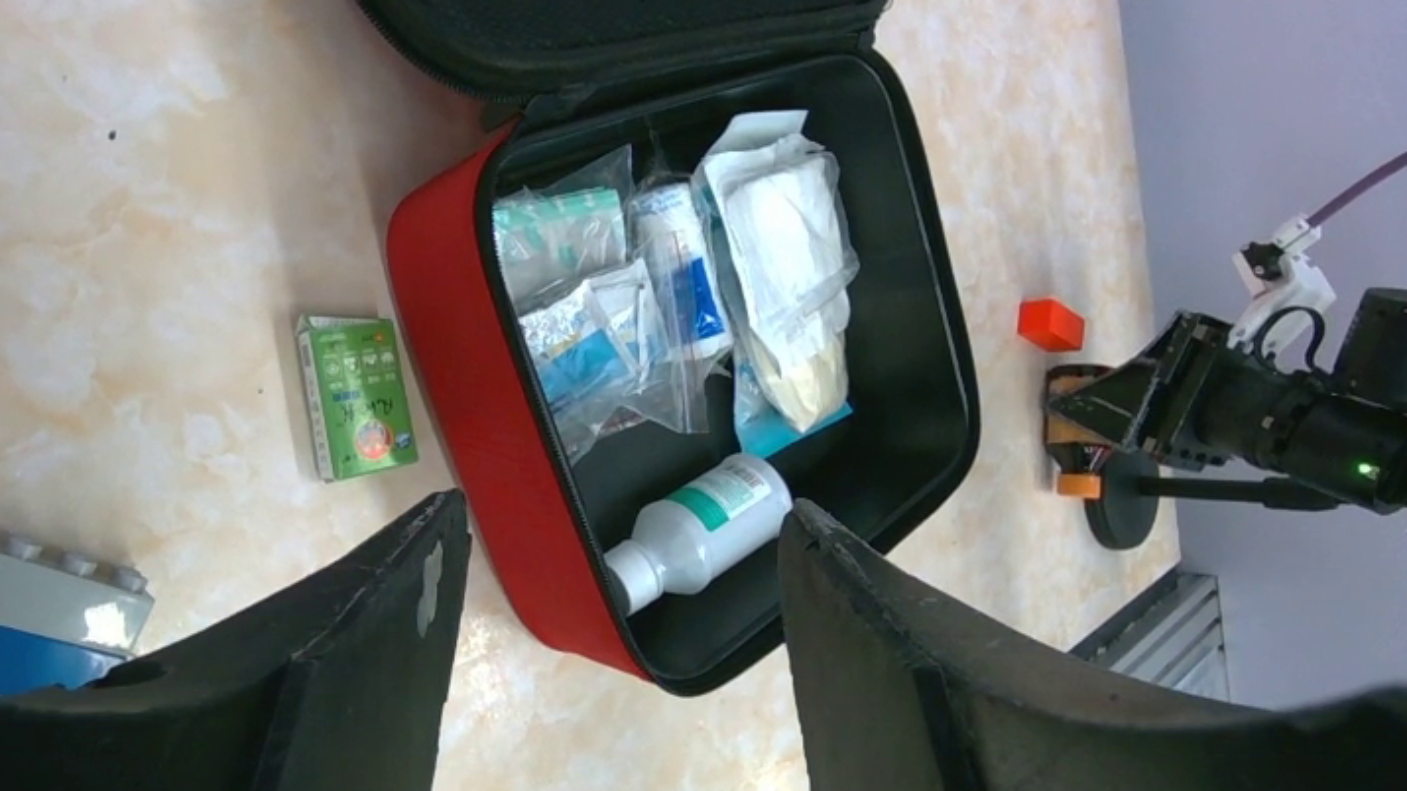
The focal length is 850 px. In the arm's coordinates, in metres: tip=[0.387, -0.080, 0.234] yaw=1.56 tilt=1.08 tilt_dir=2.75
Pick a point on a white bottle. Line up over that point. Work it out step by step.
White bottle: pixel (703, 528)
Where the gripper would land: (295, 500)
Gap right in the picture ≈ 0.166 m
Gap up in the picture ≈ -0.012 m
Picture right, in the arm's axes = (cos(yaw), sin(yaw)) = (cos(1.56), sin(1.56)) = (0.011, 1.000)
Picture up, in the arm's axes = (-sin(yaw), cos(yaw)) = (-1.000, 0.011)
Move = gap right × picture right + gap up × picture up = 0.166 × (0.011, 1.000) + (-0.012) × (-1.000, 0.011) = (0.014, 0.166) m
New position = tip + move = (0.387, -0.080) + (0.014, 0.166) = (0.401, 0.086) m
Distance to move = √(0.014² + 0.166²) = 0.167 m
Lined up to begin with (within 0.02 m)? 0.167 ≥ 0.02, so no
